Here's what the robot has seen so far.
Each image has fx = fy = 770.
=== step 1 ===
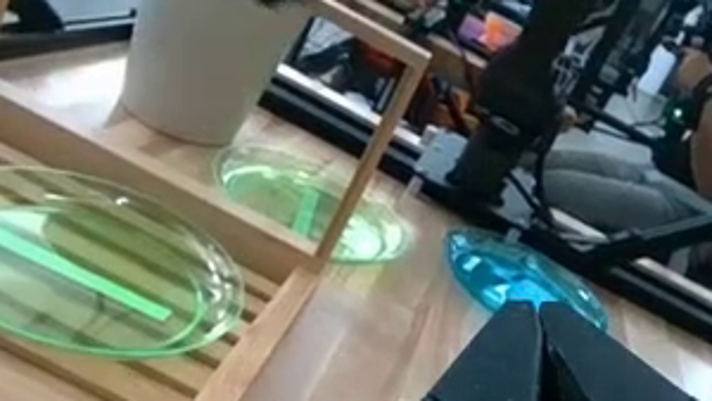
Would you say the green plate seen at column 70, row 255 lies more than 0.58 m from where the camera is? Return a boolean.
False

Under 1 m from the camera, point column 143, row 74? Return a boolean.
True

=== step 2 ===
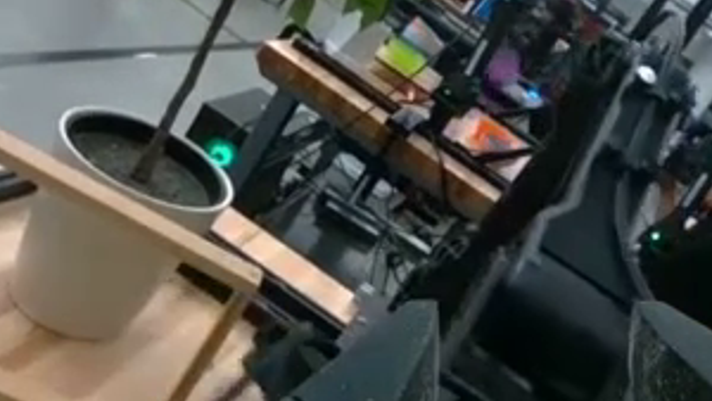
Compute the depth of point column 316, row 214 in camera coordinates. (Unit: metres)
2.94

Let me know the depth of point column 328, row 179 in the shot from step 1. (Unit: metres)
0.69

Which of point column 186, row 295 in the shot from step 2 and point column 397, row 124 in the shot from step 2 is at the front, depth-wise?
point column 186, row 295 in the shot from step 2

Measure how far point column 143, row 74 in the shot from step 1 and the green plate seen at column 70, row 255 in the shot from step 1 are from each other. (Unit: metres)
0.23

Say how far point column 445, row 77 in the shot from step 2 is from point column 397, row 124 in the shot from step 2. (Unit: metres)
0.47

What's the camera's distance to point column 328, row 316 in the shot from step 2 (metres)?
0.81

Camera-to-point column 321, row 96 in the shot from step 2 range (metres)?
1.82

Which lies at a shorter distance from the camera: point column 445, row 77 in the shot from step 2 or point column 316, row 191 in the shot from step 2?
point column 445, row 77 in the shot from step 2

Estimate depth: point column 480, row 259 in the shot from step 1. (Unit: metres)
0.65

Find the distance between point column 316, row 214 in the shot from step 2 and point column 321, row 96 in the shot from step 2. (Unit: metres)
1.16

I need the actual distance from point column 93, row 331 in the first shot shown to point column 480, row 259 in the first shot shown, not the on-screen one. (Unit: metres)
0.36

